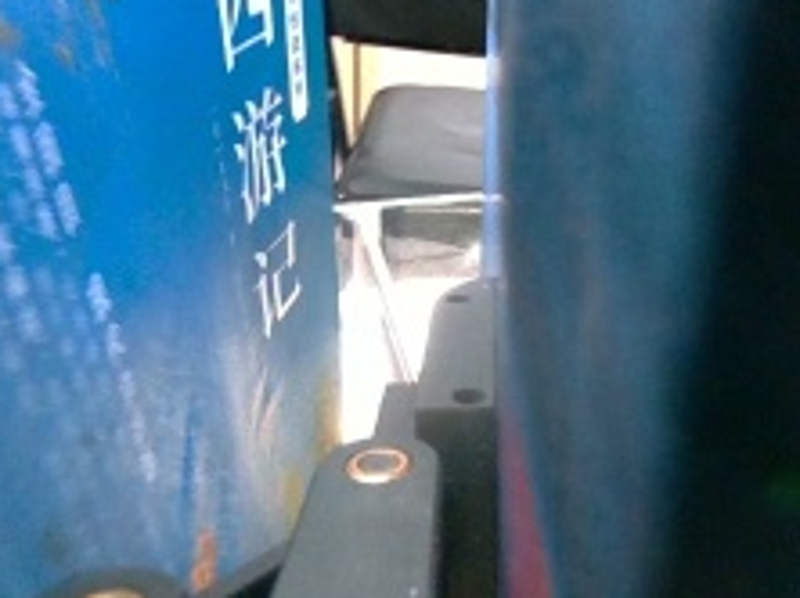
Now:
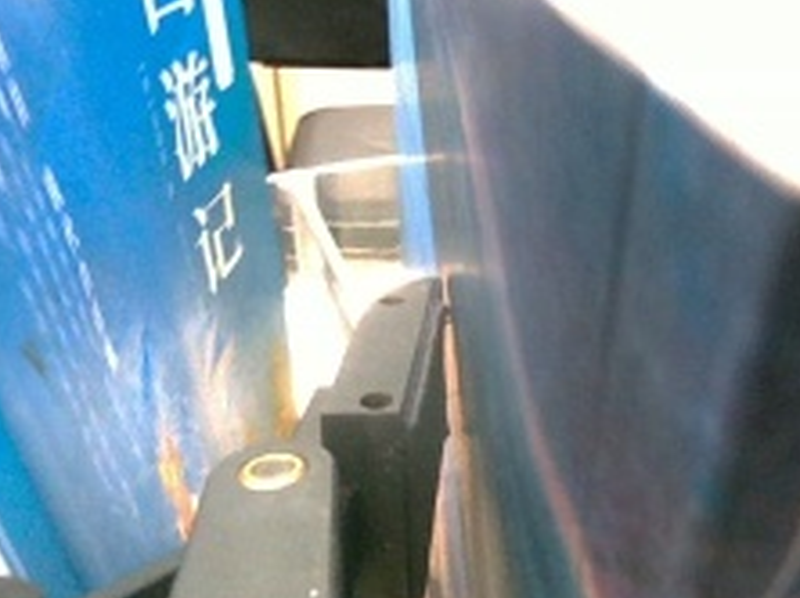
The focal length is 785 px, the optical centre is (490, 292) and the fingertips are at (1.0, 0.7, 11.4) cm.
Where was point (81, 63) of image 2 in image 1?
[145, 120]
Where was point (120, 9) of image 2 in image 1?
[196, 50]
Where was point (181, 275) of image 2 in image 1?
[235, 329]
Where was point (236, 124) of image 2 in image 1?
[305, 155]
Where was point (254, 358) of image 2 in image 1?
[302, 397]
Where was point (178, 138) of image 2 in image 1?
[245, 180]
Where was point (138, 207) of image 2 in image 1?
[196, 267]
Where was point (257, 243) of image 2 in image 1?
[316, 276]
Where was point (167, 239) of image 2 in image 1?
[224, 294]
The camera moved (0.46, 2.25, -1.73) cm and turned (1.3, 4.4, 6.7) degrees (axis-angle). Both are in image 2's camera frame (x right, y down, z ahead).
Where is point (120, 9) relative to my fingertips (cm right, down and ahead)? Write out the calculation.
Match in image 1: (196, 50)
Lens distortion: small
Without the rotation = (196, 50) rotated by (-1.3, -4.4, -6.7) degrees = (101, 102)
Disparity in y = 102 - 9 = 93 px
Pixels from centre = 102 - 292 = -190 px
Depth = (focal length * move down - pixels from centre * move ahead) / disparity = (785 * 2.25 - (-190) * (-1.73)) / 93 = (1766.25 - 328.7) / 93 = 1437.55 / 93 = 15.5 cm
Right of the camera = (x - centre x) * depth / focal length = (120 - 490) * 15.5 / 785 = -7.3 cm
Down from the camera = (y - centre y) * depth / focal length = (9 - 292) * 15.5 / 785 = -5.6 cm
From the fingertips = (right, down, depth) - fingertips = (-7.3, -5.6, 15.5) - (1.0, 0.7, 11.4) = (-8.3, -6.3, 4.1) cm
Would the fingertips close on that exact spot? no
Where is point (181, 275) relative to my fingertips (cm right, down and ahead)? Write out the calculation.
Match in image 1: (235, 329)
Lens distortion: small
Without the rotation = (235, 329) rotated by (-1.3, -4.4, -6.7) degrees = (174, 382)
Disparity in y = 382 - 275 = 107 px
Pixels from centre = 382 - 292 = 90 px
Depth = (focal length * move down - pixels from centre * move ahead) / disparity = (785 * 2.25 - 90 * (-1.73)) / 107 = (1766.25 - (-155.7)) / 107 = 1921.95 / 107 = 18.0 cm
Right of the camera = (x - centre x) * depth / focal length = (181 - 490) * 18.0 / 785 = -7.1 cm
Down from the camera = (y - centre y) * depth / focal length = (275 - 292) * 18.0 / 785 = -0.4 cm
From the fingertips = (right, down, depth) - fingertips = (-7.1, -0.4, 18.0) - (1.0, 0.7, 11.4) = (-8.1, -1.1, 6.6) cm
Would the fingertips close on that exact spot? no
